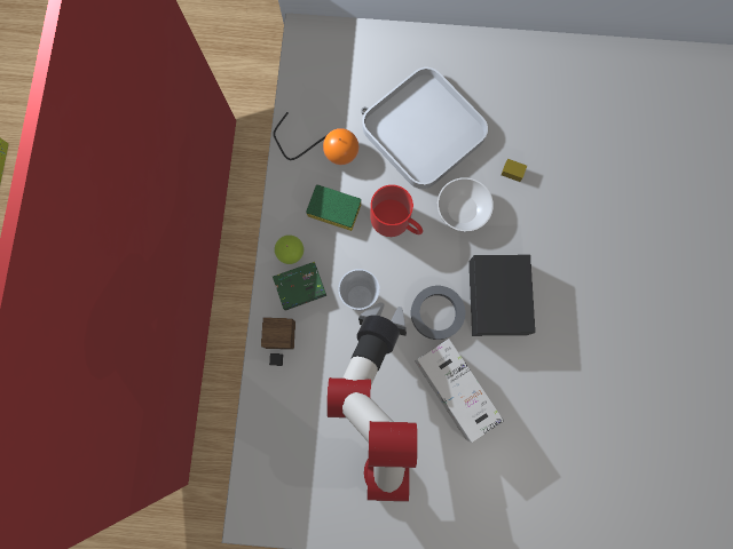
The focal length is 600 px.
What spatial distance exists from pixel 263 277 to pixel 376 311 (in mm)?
277

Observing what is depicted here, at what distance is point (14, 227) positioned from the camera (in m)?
0.853

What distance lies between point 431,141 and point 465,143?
0.249ft

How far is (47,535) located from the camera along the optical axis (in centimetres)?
100.6

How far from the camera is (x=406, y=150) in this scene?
1310mm

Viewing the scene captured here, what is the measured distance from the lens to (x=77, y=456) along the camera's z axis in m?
1.088

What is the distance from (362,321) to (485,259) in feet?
0.932

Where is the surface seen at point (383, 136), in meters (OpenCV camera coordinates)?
(0.037, -0.305, 1.317)

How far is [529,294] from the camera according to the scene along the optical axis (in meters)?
1.188

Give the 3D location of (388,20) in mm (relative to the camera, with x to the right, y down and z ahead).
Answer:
(51, -587, 1372)

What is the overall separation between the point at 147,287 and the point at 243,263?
58.2cm

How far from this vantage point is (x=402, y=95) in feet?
4.379

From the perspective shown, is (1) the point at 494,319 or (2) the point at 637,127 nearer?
(1) the point at 494,319

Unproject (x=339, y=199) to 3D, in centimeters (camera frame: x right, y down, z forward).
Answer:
(-5.7, -15.9, 126.0)

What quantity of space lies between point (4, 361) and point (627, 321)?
1.130m

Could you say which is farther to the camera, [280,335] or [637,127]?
[637,127]

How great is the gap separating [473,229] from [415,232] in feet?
0.398

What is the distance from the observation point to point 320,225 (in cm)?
128.2

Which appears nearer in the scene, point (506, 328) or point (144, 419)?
point (506, 328)

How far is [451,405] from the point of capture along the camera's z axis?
44.70 inches

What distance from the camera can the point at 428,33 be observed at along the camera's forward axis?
136.6 cm
